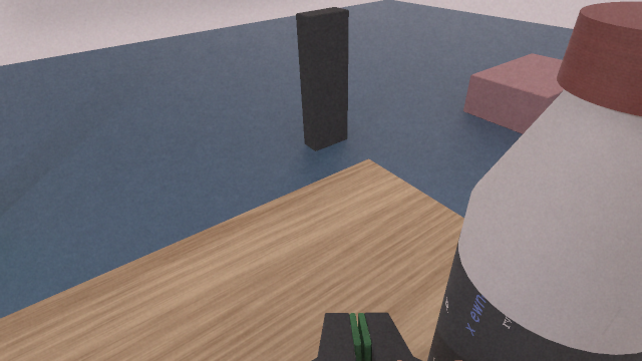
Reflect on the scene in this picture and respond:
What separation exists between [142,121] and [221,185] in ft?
3.184

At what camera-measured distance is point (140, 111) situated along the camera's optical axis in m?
2.406

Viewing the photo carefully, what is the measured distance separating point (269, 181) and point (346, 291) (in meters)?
1.515

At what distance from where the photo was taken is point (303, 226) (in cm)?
25.1

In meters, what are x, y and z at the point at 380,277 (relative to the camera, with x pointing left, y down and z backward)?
(-0.035, 0.057, -0.212)

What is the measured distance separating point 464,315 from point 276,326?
115 mm

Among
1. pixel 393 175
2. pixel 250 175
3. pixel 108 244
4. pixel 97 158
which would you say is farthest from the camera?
pixel 97 158

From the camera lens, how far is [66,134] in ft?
7.094

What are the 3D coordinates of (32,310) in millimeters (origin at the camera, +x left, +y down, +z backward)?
(161, 73, -201)

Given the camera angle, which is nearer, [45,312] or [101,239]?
[45,312]

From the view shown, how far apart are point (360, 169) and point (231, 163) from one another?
1.604 m

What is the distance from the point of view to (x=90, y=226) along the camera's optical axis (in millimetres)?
1475

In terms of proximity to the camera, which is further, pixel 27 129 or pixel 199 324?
pixel 27 129

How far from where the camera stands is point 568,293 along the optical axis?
7.2 centimetres

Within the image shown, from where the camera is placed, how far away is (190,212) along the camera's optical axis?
1.528 metres

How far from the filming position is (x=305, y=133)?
191.9cm

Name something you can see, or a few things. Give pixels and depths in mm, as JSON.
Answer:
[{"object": "bottle", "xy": [560, 218], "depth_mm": 72}]

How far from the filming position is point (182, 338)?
0.605ft
